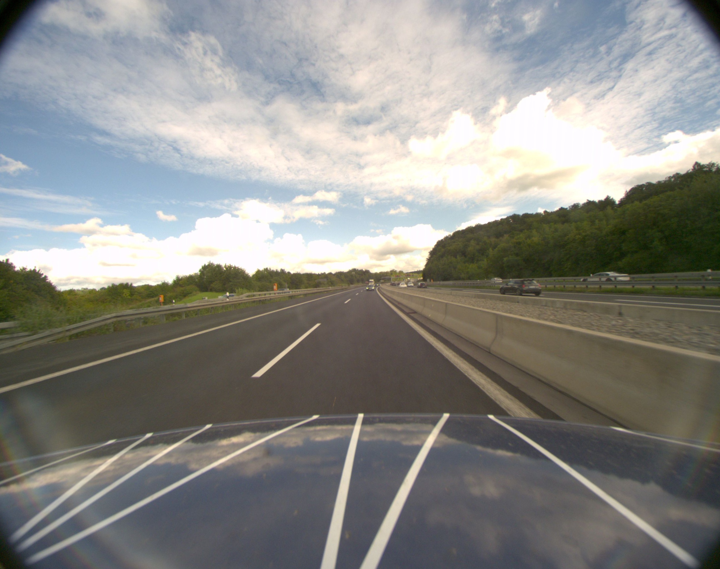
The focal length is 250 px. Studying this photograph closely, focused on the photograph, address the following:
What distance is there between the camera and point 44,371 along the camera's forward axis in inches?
214

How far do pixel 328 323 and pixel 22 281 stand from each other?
66082mm

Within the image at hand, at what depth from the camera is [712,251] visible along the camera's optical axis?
121 feet

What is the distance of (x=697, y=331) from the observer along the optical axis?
3.98 meters

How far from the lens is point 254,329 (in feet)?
33.2

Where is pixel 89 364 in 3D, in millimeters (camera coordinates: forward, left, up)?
(5847, 6296, -1784)

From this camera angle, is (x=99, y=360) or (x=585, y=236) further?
(x=585, y=236)

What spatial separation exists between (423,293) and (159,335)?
17.4m

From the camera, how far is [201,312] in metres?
15.3

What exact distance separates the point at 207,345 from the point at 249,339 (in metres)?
1.13

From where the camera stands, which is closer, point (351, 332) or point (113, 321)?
point (351, 332)

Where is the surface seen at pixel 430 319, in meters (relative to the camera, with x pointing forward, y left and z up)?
(10.49, -2.85, -1.31)

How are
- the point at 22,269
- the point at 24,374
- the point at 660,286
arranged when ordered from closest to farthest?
the point at 24,374 < the point at 660,286 < the point at 22,269

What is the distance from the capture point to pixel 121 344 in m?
7.93

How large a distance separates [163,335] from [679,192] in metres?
71.1

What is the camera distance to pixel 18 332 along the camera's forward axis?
8.94m

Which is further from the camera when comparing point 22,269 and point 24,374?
point 22,269

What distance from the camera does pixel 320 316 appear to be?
13.7 meters

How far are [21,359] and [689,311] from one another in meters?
22.3

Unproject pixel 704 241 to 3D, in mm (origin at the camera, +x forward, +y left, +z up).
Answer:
(37878, -51355, 6903)

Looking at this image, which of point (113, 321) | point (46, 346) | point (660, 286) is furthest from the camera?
point (660, 286)

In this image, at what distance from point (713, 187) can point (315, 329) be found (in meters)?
63.6

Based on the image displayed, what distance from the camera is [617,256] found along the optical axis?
50361mm
